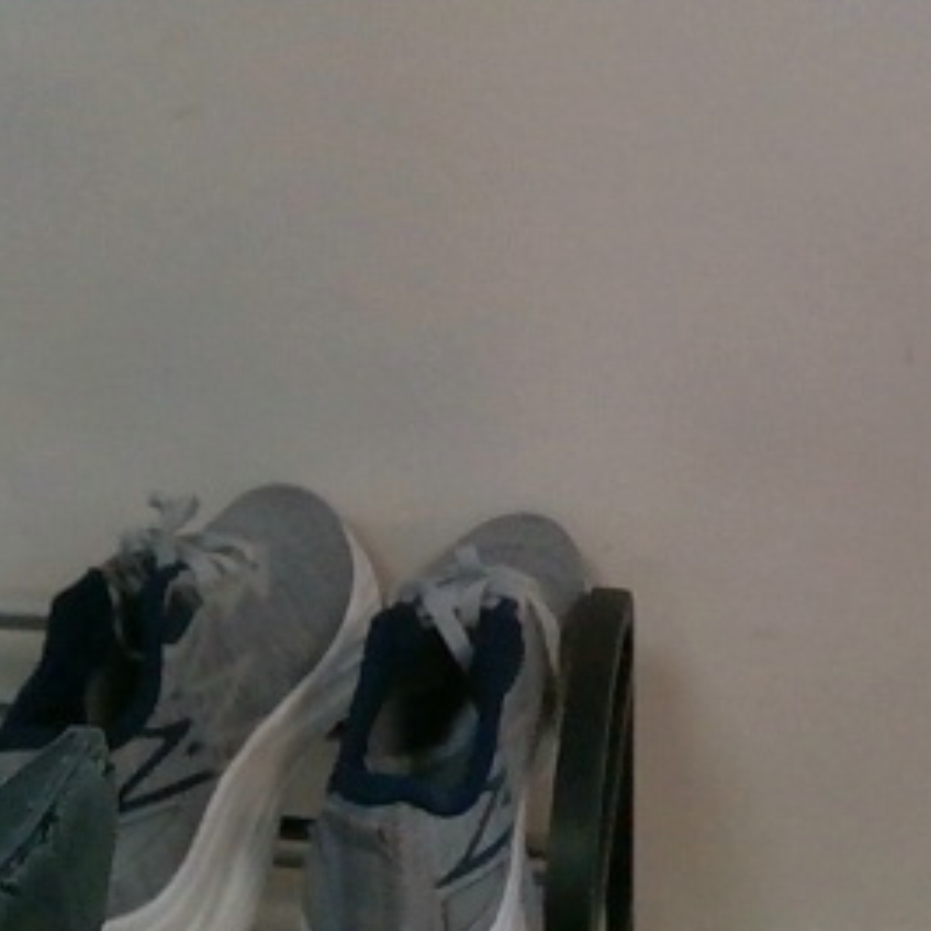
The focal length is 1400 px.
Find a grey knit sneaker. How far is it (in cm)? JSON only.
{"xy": [414, 897], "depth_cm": 49.1}
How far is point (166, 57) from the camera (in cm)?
57.2
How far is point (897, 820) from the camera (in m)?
0.74
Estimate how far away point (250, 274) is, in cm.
61.1
